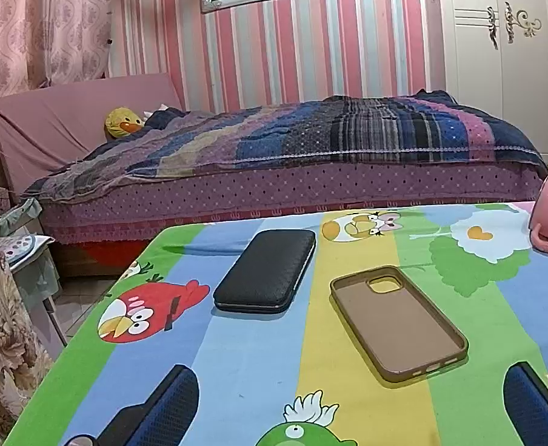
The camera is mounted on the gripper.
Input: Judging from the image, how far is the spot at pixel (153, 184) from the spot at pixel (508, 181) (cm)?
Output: 122.6
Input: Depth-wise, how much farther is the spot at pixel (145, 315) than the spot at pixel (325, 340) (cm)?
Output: 8.4
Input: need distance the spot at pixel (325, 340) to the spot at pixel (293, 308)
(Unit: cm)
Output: 5.9
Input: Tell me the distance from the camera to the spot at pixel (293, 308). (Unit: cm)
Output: 35.4
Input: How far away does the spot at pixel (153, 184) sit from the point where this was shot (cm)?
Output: 134.2
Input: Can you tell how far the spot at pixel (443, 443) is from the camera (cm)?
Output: 18.3
